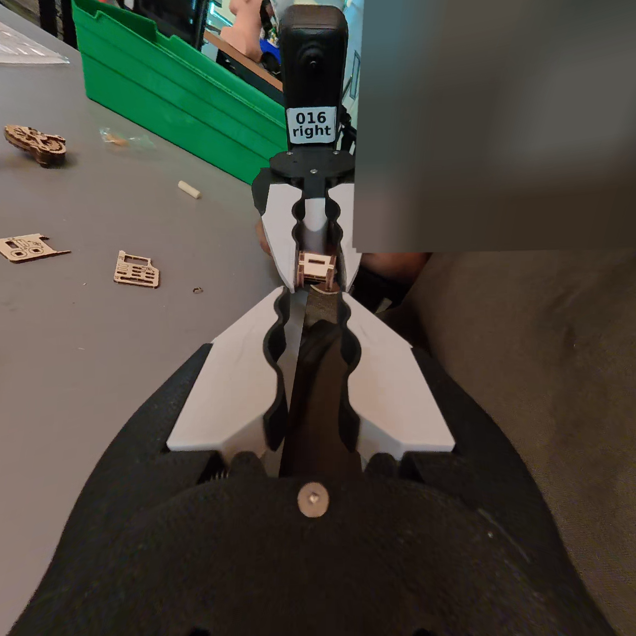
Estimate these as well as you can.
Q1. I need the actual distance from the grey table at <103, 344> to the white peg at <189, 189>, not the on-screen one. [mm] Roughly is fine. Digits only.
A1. 241

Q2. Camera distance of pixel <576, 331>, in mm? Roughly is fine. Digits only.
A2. 138

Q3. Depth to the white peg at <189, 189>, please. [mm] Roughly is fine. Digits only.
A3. 329

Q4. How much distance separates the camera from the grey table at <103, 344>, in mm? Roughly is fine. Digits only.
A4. 165

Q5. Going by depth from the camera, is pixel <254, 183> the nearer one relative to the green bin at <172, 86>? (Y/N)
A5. Y.

